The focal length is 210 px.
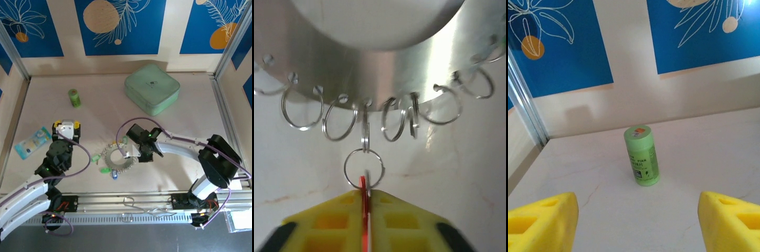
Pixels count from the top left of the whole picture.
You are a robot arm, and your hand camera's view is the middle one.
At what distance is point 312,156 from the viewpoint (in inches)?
4.28

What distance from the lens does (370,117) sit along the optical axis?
109 mm

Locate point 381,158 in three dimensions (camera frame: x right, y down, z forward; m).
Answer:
(0.001, 0.019, 0.119)

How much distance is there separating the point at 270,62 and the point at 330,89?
2.9cm

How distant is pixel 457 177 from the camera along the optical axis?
13.8cm

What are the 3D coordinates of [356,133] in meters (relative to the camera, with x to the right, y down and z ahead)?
(-0.012, 0.004, 0.110)

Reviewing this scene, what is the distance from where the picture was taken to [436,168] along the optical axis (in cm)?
13.1

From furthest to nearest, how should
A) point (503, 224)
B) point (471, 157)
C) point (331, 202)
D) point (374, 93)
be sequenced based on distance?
point (503, 224) > point (471, 157) > point (374, 93) > point (331, 202)

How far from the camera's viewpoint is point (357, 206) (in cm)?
7.4

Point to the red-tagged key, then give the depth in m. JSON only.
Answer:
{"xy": [364, 197], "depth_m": 0.082}

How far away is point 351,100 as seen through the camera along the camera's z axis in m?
0.10

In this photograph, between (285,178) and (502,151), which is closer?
(285,178)

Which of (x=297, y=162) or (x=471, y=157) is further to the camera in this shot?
(x=471, y=157)

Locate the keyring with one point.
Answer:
(366, 128)

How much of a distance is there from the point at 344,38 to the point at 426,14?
3.9 cm

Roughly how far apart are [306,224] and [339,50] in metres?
0.07

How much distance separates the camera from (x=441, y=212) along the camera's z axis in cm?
14.7

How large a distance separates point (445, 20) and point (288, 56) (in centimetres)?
7.5

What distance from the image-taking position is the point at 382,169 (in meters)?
0.12
